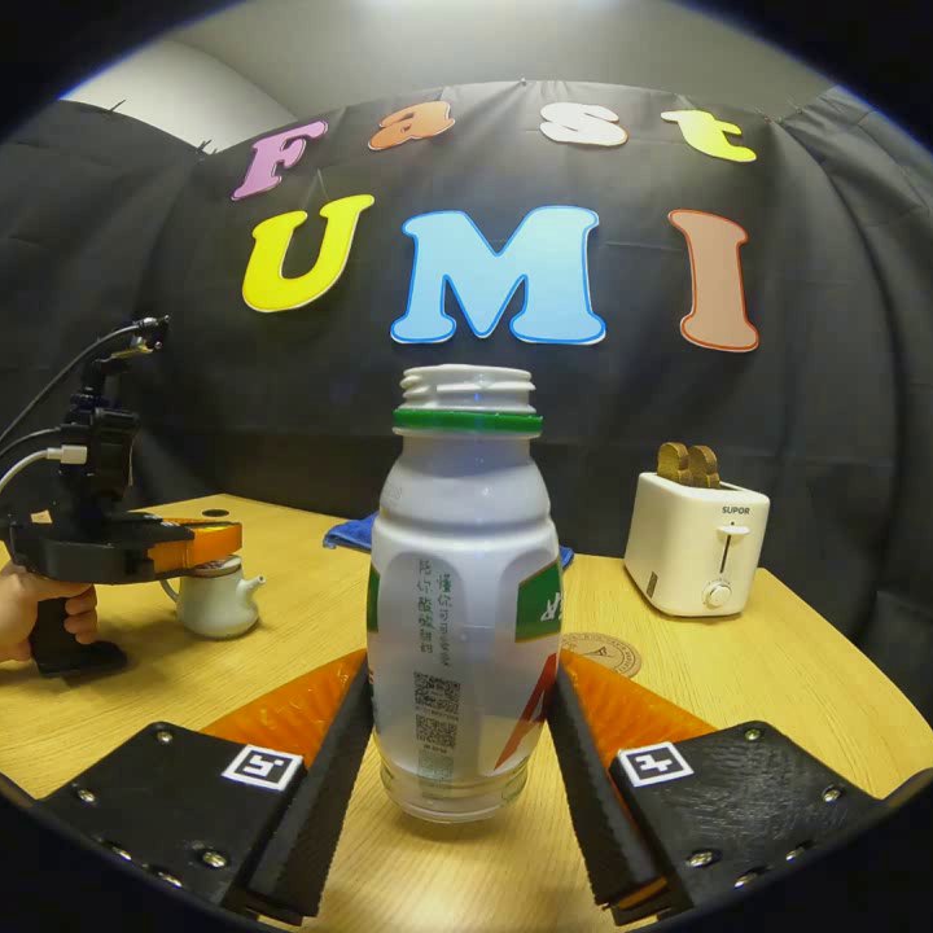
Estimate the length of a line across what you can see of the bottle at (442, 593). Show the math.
Actual span: about 4.8 cm
Opposite edges: (368, 593), (561, 593)
Span in the image = 561 - 368 = 193 px
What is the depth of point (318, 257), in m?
0.683
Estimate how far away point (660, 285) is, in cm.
56.3
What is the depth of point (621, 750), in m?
0.066
